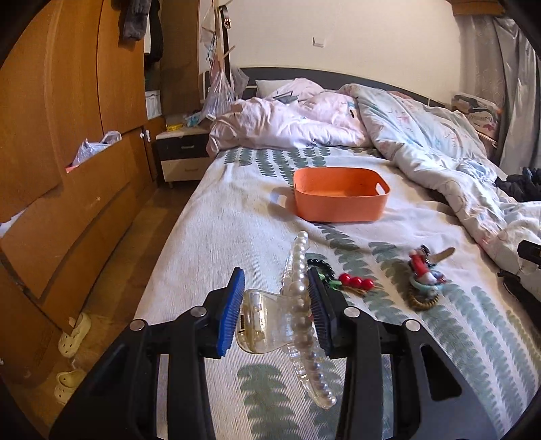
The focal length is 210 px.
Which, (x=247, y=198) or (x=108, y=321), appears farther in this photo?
(x=108, y=321)

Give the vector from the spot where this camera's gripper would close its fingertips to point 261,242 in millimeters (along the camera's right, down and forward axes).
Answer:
(-16, 2, 216)

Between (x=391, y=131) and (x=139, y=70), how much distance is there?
1.492 m

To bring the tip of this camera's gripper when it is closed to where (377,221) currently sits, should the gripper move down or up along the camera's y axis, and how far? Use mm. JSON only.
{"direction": "up", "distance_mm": 33}

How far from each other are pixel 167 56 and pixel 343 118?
138.8 centimetres

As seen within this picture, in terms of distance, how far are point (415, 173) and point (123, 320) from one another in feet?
3.956

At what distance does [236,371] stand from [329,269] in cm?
19.9

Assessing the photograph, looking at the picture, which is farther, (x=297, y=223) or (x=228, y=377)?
(x=297, y=223)

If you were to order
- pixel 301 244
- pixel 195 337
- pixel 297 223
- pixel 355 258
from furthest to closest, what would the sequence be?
1. pixel 297 223
2. pixel 355 258
3. pixel 301 244
4. pixel 195 337

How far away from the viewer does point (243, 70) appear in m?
1.261

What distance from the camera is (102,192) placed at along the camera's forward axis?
642 mm

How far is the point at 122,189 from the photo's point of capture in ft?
2.702

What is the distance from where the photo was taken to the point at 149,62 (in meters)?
1.018

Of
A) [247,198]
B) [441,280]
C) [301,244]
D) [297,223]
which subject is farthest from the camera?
[247,198]

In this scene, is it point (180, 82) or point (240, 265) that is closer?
point (240, 265)

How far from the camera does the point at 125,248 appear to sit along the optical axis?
0.922 metres

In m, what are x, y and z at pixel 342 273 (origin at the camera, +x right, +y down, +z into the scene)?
(0.104, 0.079, 0.289)

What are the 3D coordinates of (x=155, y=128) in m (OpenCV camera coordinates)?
(-0.880, -0.698, 1.298)

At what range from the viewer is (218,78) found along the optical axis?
1.013 metres

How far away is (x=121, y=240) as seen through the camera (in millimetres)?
967

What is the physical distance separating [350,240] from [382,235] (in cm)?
7.7

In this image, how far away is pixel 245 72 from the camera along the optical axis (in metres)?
1.267

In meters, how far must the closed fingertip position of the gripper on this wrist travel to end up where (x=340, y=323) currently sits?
0.064

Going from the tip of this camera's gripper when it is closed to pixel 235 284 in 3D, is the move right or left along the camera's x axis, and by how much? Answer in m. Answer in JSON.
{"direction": "left", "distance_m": 0.018}

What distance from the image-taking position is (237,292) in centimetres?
10.0

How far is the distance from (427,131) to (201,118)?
135.9 centimetres

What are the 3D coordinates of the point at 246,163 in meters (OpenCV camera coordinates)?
(-0.083, -0.185, 0.660)
